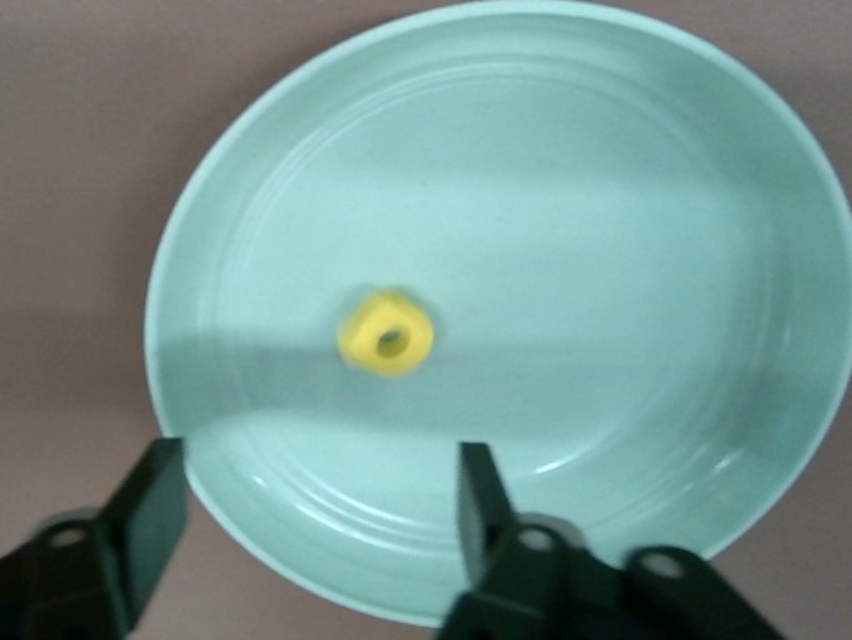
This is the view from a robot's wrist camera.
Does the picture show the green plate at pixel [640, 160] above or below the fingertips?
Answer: Above
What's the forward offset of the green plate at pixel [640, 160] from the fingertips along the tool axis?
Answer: 1.2 in
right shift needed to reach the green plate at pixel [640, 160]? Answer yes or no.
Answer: Yes
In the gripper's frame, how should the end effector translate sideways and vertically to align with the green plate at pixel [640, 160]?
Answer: Right 3.4 in, up 3.0 in
